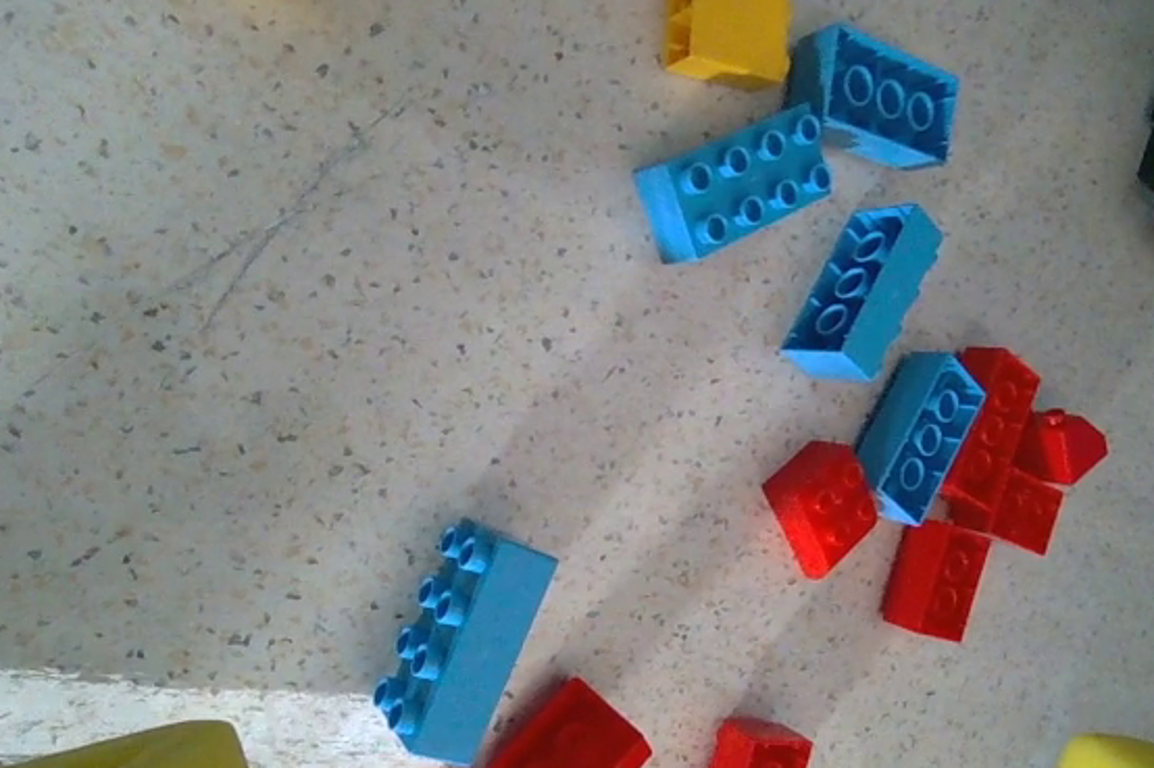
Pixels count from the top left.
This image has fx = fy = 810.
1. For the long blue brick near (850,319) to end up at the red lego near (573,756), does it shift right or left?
left
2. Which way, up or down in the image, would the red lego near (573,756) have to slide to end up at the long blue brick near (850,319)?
up
